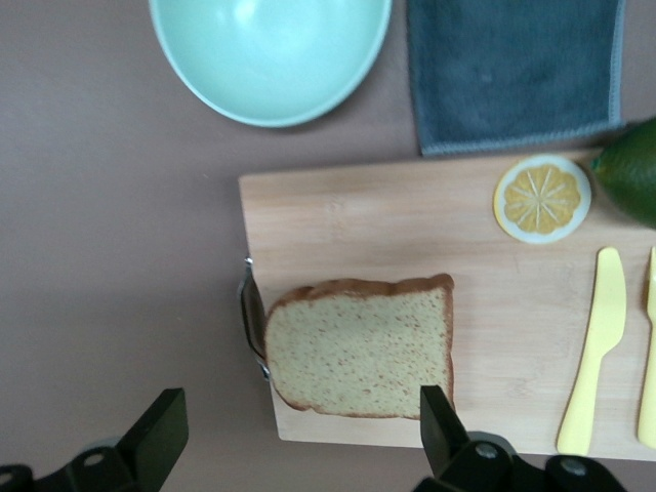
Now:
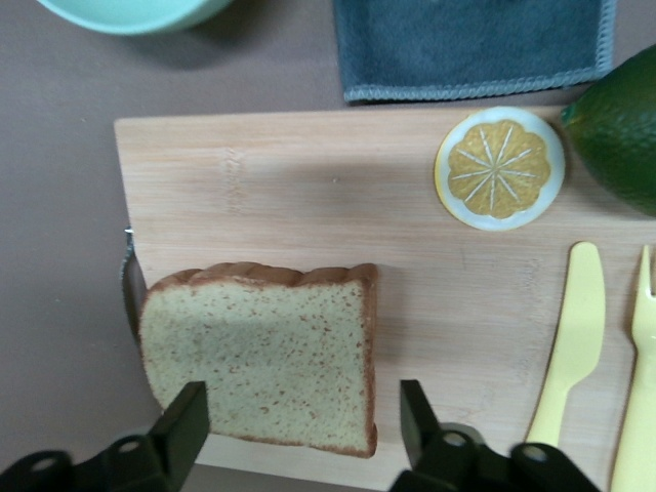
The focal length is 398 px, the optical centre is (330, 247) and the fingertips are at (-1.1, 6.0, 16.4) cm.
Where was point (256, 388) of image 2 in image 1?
[360, 375]
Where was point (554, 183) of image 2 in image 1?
[583, 207]
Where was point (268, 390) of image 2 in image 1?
[369, 375]
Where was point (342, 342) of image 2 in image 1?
[429, 334]
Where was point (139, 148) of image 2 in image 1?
[260, 197]
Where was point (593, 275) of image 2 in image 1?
[616, 271]
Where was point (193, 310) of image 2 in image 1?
[310, 318]
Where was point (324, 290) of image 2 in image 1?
[415, 296]
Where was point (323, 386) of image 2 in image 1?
[414, 369]
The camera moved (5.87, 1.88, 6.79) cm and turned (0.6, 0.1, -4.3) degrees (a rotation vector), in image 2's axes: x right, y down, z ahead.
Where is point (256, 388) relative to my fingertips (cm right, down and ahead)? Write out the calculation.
In image 1: (360, 375)
Lens distortion: small
With the camera's turn undone = (360, 375) rotated by (-0.6, -0.1, 4.3) degrees = (350, 381)
Shift in x = 350 - 256 = 94 px
Pixels from centre = 350 - 330 = 20 px
Depth = (focal length × move right - pixels from centre × move ahead) / shift = (398 × 5.87 - 20 × 6.79) / 94 = (2336.26 - 135.8) / 94 = 2200.46 / 94 = 23.4 cm
Right of the camera = (x - centre x) × depth / focal length = (256 - 330) × 23.4 / 398 = -4.4 cm
Down from the camera = (y - centre y) × depth / focal length = (388 - 247) × 23.4 / 398 = 8.3 cm
From the fingertips = (right, down, depth) - fingertips = (-4.4, 8.3, 23.4) - (-1.1, 6.0, 16.4) = (-3.3, 2.3, 7.0) cm
Would the fingertips close on that exact spot? no
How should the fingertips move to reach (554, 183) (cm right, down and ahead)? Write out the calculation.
In image 1: (583, 207)
Lens distortion: small
With the camera's turn undone = (583, 207) rotated by (-0.6, -0.1, 4.3) degrees = (584, 230)
Shift in y = 230 - 183 = 47 px
Pixels from centre = 230 - 247 = -17 px
Depth = (focal length × move down - pixels from centre × move ahead) / shift = (398 × 1.88 - (-17) × 6.79) / 47 = (748.24 - (-115.43)) / 47 = 863.67 / 47 = 18.4 cm
Right of the camera = (x - centre x) × depth / focal length = (554 - 330) × 18.4 / 398 = 10.4 cm
Down from the camera = (y - centre y) × depth / focal length = (183 - 247) × 18.4 / 398 = -3.0 cm
From the fingertips = (right, down, depth) - fingertips = (10.4, -3.0, 18.4) - (-1.1, 6.0, 16.4) = (11.5, -9.0, 2.0) cm
Would the fingertips close on that exact spot? no
